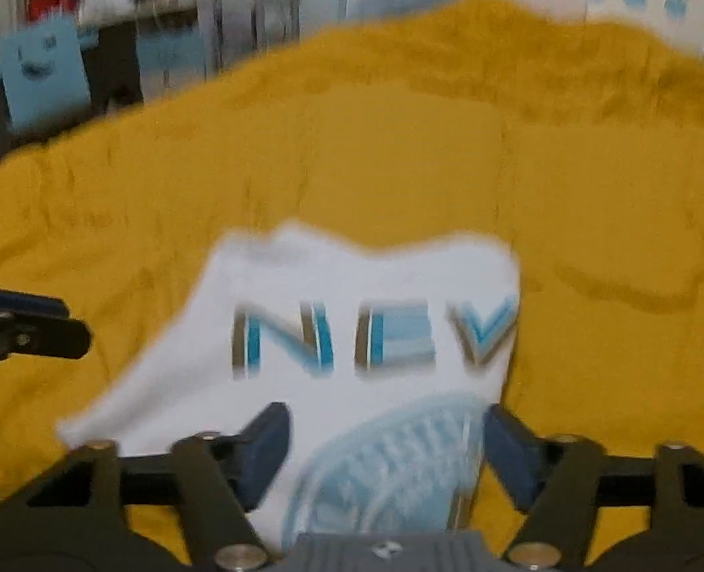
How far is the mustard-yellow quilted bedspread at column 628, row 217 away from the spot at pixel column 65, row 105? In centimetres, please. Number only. 211.8
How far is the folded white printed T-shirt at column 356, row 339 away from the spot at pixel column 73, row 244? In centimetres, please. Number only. 40.9
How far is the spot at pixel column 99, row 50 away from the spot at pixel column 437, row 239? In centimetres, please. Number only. 244.0
